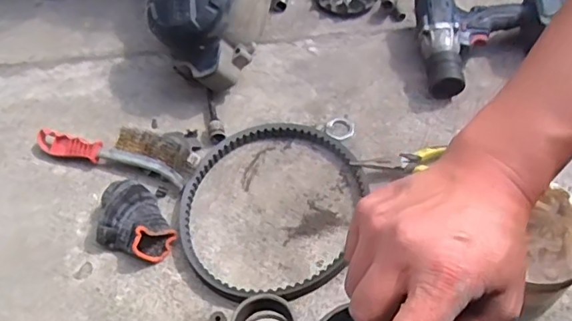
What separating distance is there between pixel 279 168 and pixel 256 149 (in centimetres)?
4.3

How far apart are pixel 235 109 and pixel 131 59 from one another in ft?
0.661

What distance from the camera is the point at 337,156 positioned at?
69.3 centimetres

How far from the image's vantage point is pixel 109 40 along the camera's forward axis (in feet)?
2.800

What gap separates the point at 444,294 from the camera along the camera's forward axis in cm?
26.5

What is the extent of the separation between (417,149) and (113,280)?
1.309 ft

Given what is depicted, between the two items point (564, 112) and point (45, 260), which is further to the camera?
point (45, 260)

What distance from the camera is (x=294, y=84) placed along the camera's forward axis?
0.780 metres

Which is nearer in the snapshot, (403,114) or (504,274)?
(504,274)

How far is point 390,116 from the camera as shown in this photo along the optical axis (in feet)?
2.404

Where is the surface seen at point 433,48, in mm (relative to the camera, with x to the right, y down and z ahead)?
(204, -154, 741)

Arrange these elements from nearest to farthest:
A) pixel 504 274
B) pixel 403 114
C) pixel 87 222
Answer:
pixel 504 274, pixel 87 222, pixel 403 114

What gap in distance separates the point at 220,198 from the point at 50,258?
0.210 m

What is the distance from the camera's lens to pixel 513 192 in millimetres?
302

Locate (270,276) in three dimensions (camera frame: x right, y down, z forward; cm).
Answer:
(-1.8, 13.1, 60.4)

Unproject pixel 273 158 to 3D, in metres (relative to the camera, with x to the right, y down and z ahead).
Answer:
(-0.016, -0.002, 0.705)

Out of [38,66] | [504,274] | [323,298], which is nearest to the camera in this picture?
[504,274]

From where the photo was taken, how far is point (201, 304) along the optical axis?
1.934ft

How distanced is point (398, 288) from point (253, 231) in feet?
1.229

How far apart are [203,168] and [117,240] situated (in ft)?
0.448

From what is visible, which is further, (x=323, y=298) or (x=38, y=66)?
(x=38, y=66)

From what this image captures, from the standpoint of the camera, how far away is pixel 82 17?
0.889 m

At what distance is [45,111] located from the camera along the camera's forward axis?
769 mm
